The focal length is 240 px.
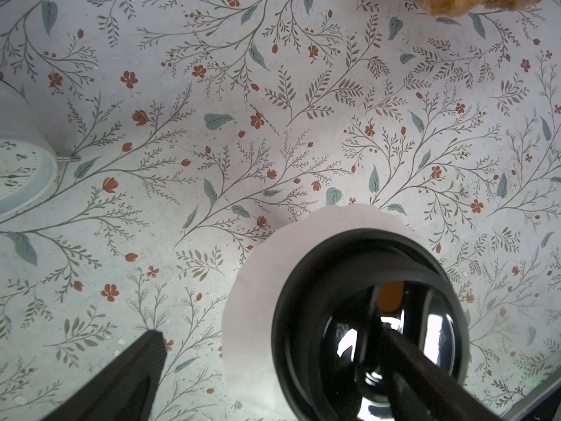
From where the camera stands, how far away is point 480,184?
1.007ft

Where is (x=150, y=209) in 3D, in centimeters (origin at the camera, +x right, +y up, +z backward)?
(-13.7, 0.1, -24.6)

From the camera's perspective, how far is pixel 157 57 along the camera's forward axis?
0.245 metres

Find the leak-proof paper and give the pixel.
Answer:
(258, 291)

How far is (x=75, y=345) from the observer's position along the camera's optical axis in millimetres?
237

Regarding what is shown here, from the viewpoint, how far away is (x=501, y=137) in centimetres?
31.1

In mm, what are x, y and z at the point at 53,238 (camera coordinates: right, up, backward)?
(-229, -27, -233)

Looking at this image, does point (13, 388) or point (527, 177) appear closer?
point (13, 388)

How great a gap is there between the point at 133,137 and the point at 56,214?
105 millimetres

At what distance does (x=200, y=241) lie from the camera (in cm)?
25.4

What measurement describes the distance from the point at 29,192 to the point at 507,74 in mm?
555

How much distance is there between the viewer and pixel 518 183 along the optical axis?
316mm

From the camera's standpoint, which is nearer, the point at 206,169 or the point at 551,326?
the point at 206,169

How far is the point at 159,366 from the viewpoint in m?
0.091

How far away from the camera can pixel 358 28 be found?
0.279m

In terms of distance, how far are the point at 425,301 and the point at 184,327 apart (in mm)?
243

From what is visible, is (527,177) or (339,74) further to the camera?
(527,177)

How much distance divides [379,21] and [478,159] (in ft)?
0.672
